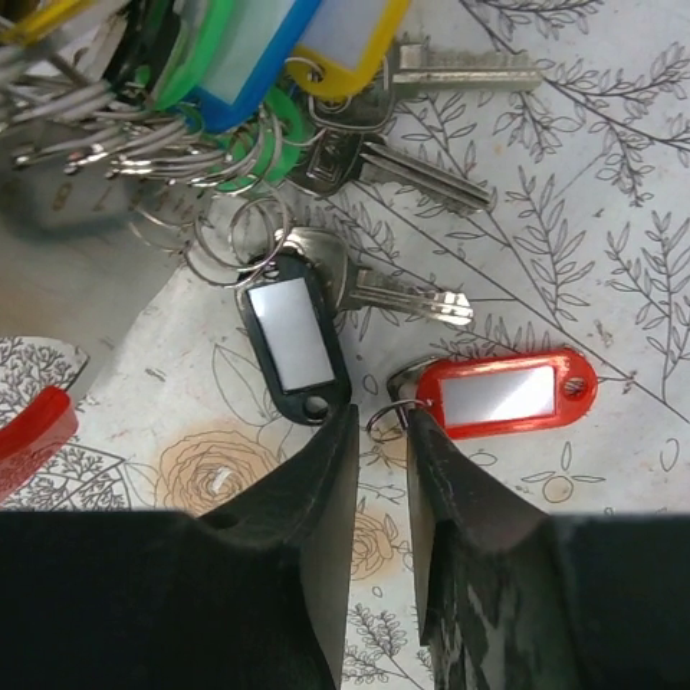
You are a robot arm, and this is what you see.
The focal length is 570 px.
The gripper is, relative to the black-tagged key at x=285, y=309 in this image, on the right.
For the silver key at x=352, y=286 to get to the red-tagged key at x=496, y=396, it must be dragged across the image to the right.
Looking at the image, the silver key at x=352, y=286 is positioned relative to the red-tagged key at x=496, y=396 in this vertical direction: up.
